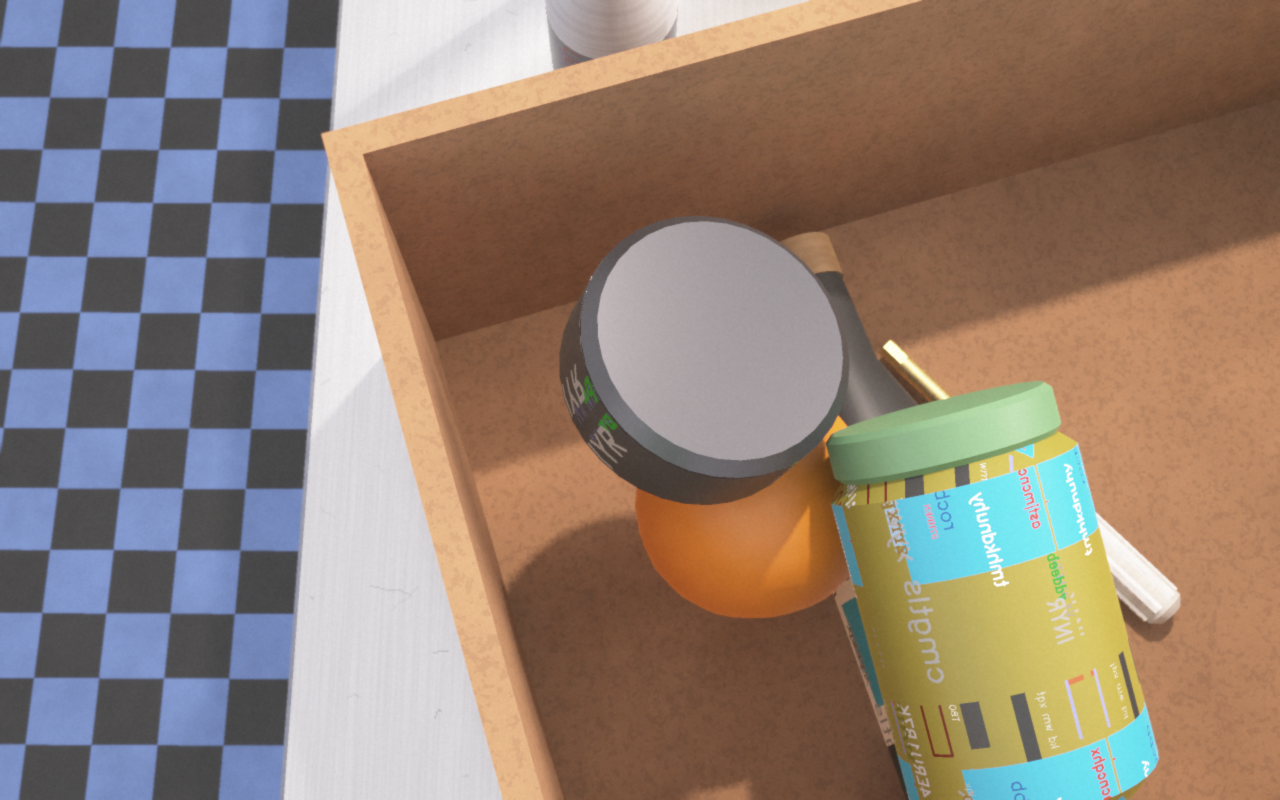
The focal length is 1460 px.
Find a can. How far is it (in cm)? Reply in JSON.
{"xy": [703, 360], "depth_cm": 42.9}
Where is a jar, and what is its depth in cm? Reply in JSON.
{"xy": [990, 601], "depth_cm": 41.1}
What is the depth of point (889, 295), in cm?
60.6
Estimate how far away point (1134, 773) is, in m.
0.419
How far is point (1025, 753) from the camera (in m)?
0.412
